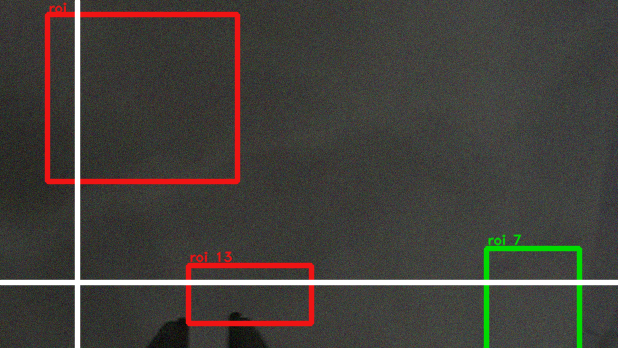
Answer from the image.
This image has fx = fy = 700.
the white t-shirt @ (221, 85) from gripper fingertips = 3 inches
